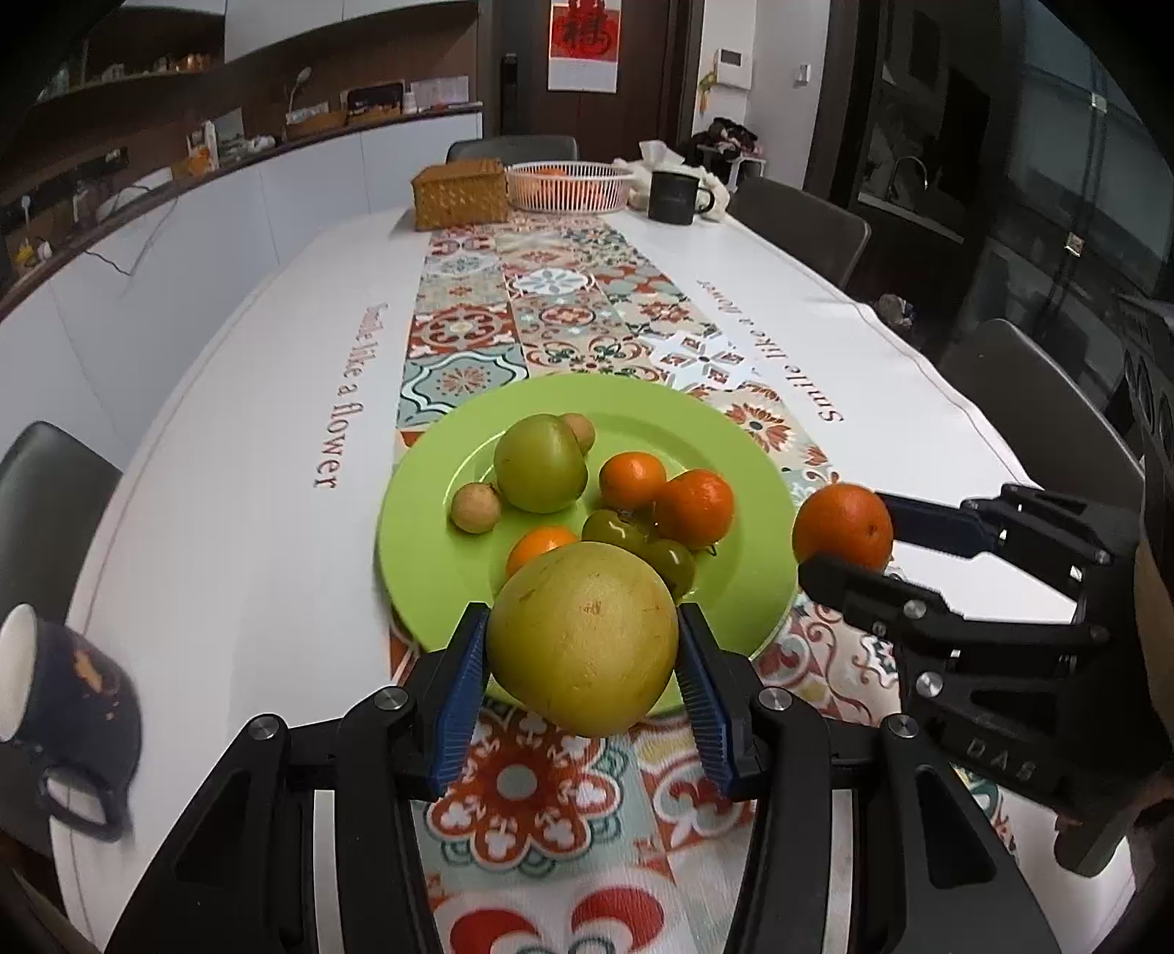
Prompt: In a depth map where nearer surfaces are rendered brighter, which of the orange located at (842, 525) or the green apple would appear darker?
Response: the green apple

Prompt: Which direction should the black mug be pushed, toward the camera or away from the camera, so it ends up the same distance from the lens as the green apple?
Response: toward the camera

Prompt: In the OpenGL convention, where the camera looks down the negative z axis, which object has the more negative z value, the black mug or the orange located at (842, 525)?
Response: the black mug

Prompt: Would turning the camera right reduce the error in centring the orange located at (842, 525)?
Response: yes

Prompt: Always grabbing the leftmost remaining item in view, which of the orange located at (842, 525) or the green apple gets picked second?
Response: the orange

